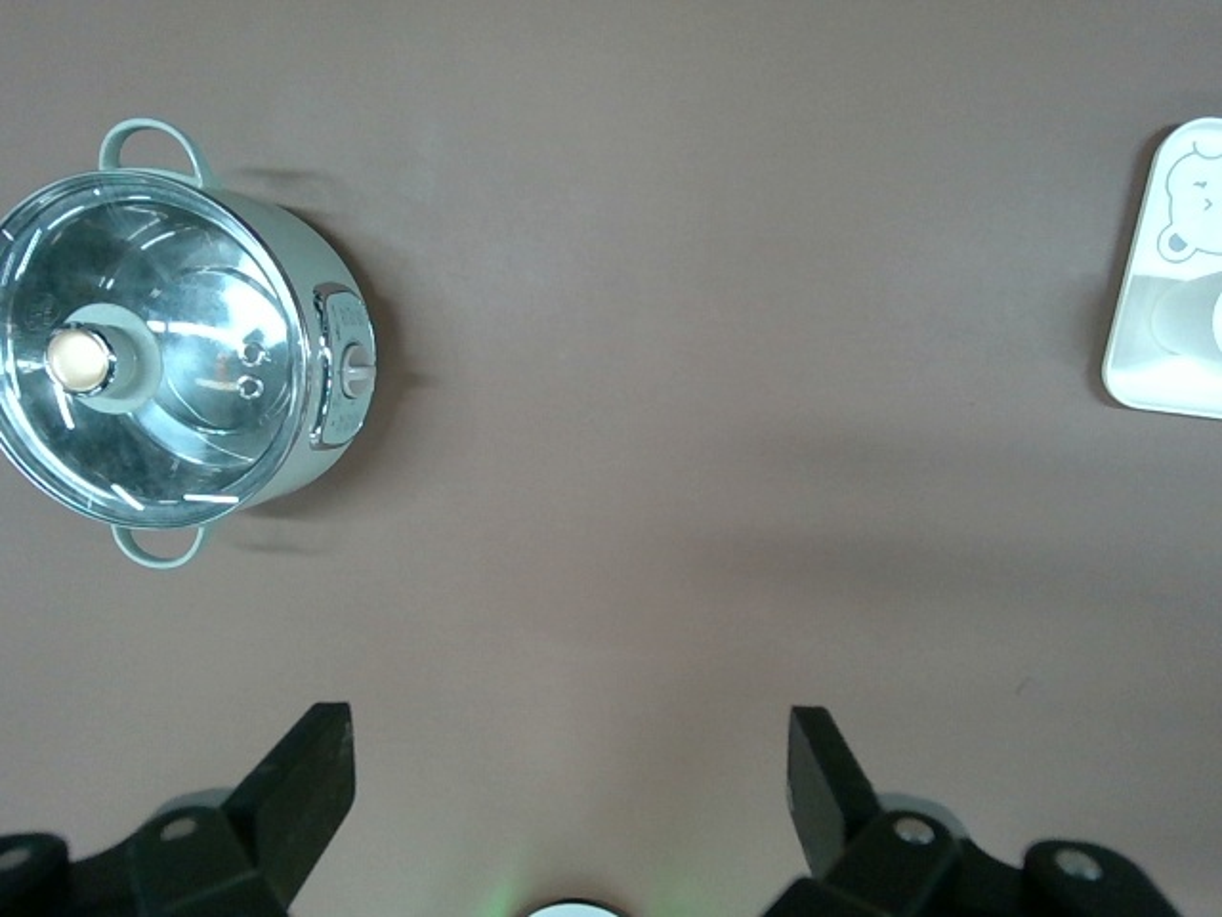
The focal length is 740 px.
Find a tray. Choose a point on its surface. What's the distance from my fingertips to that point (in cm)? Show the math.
Where the fingertips would meet: pixel (570, 746), depth ≈ 16.4 cm
Tray: pixel (1169, 285), depth ≈ 58.2 cm
Ahead = object depth - fingertip depth = 58.2 - 16.4 = 41.8 cm
Right of the fingertips ≈ 44.9 cm
Down from the fingertips ≈ -20.6 cm
Total distance = √(ahead² + right² + down²) = √(41.8² + 44.9² + (-20.6)²) = 64.7 cm
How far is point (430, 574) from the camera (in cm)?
65.9
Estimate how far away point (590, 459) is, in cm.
63.3
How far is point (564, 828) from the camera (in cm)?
69.7
